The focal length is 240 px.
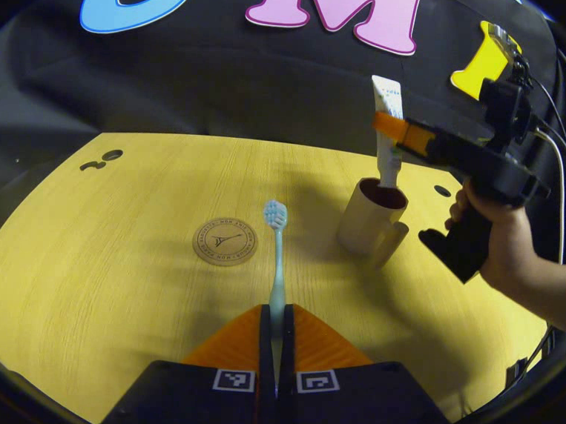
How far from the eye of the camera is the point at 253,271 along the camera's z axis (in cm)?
28.5

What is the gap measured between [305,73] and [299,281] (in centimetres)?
45.2

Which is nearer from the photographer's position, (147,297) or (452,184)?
(147,297)

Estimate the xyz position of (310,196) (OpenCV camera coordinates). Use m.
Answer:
(0.050, -0.033, 0.432)

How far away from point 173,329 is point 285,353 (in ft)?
0.59

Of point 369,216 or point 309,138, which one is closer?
point 369,216

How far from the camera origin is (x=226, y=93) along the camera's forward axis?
1.493ft

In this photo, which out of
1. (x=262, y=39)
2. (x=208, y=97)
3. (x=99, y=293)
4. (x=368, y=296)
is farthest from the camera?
(x=208, y=97)

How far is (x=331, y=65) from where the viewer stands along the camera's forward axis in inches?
15.92

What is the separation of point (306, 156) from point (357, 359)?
53.4 cm

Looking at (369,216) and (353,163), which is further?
(353,163)

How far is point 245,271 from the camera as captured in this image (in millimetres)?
283

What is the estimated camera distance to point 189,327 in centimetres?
21.1

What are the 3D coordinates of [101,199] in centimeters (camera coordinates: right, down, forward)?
(-31.4, -2.2, 32.3)

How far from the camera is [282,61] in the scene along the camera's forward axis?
0.40 metres

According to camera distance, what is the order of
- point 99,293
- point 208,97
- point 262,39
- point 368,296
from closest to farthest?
point 99,293, point 368,296, point 262,39, point 208,97

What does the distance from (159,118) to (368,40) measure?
522 mm

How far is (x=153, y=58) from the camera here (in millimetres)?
345

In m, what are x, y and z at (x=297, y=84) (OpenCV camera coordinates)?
(0.032, -0.311, 0.445)

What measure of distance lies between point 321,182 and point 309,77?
0.861 ft

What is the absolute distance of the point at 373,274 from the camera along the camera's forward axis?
12.03 inches

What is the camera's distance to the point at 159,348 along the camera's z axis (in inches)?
7.17

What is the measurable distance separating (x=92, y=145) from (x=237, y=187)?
443 millimetres
